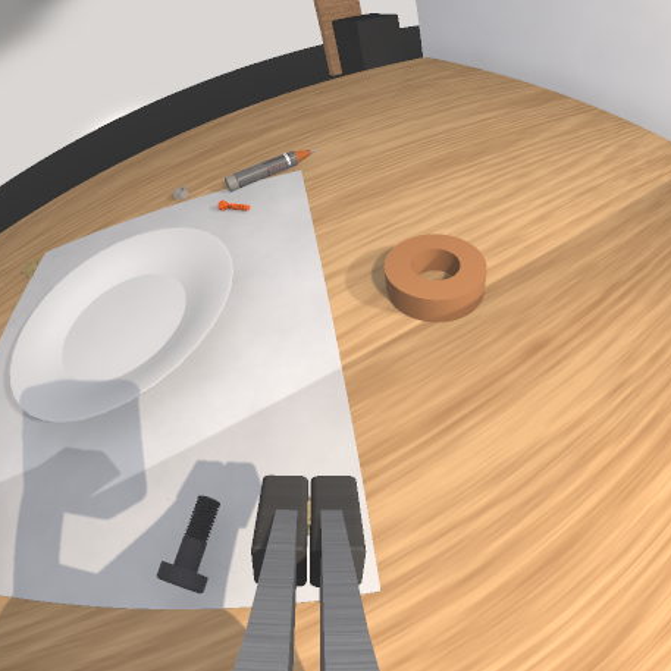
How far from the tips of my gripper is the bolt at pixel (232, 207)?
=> 13.2 in
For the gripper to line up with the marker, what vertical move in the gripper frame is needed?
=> up by 4.2 in
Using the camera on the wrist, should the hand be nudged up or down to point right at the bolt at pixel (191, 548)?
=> down
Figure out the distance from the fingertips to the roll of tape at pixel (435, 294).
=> 6.7 in
